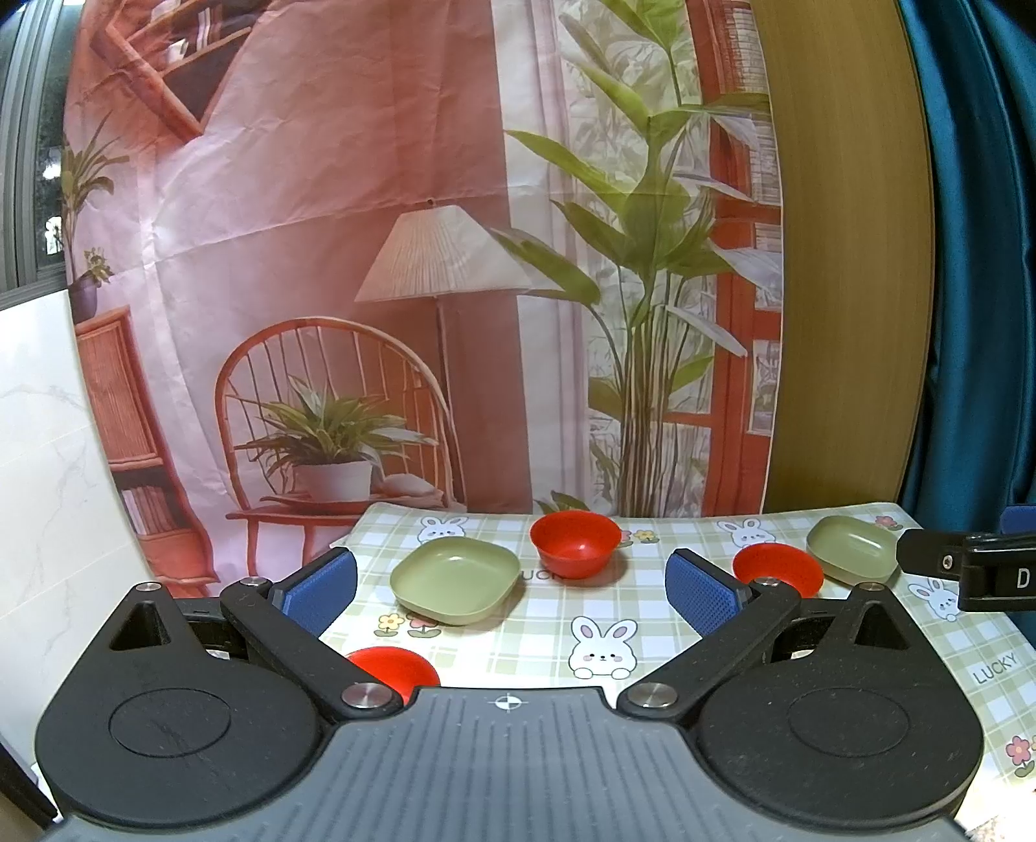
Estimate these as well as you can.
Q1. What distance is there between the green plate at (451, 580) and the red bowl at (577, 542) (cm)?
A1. Estimated: 18.5 cm.

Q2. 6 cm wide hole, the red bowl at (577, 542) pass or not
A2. nope

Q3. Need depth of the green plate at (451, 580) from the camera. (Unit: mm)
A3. Roughly 605 mm.

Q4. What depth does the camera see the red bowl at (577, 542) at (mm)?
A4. Depth: 667 mm.

